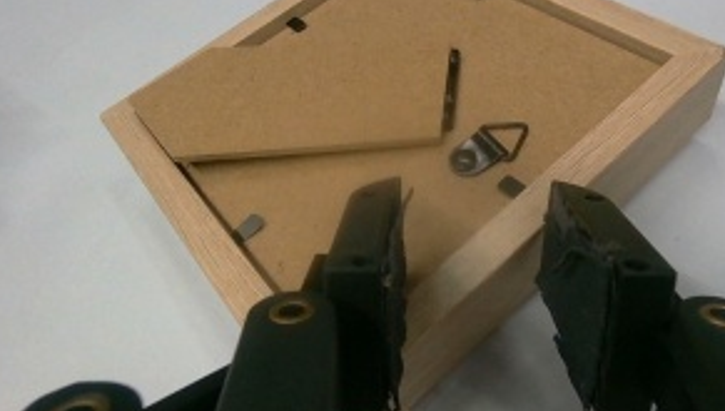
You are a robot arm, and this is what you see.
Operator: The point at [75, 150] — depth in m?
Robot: approx. 0.212 m
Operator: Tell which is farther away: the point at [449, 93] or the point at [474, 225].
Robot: the point at [449, 93]
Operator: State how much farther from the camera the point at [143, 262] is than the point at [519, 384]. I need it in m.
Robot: approx. 0.053 m
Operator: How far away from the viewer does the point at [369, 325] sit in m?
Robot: approx. 0.071 m
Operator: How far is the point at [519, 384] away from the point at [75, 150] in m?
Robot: approx. 0.180 m
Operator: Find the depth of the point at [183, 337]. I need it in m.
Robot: approx. 0.151 m
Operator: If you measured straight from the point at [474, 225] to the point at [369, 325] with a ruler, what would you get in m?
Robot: approx. 0.036 m
